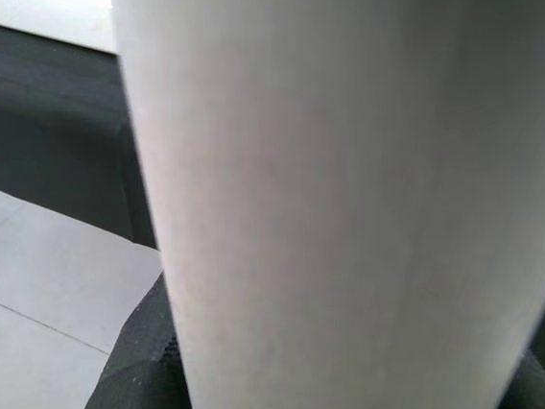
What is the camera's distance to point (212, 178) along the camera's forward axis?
4.9 cm

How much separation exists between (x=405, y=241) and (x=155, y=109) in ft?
0.117

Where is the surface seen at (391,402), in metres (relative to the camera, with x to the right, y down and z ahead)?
(0.019, 0.031, 0.062)

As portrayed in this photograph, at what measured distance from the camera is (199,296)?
0.058 m

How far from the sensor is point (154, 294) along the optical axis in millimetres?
71

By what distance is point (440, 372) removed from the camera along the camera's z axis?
59mm

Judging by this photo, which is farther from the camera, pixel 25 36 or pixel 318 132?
pixel 25 36

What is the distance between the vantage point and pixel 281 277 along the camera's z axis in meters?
0.052

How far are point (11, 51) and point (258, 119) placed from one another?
0.342m

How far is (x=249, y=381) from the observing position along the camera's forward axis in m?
0.061

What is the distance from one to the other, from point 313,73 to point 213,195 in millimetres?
19

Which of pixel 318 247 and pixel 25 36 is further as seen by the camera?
pixel 25 36

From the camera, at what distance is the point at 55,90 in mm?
275

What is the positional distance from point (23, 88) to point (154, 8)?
0.970 feet

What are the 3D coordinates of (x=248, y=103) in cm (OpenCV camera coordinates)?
(-0.3, -1.2, 4.6)

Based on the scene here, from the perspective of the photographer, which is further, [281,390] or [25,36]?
[25,36]

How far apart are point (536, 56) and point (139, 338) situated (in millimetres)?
67

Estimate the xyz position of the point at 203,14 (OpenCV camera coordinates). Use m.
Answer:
(-0.008, -0.022, 0.044)

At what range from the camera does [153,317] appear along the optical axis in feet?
0.218

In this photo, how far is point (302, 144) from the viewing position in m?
0.046

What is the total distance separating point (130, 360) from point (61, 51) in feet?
1.032
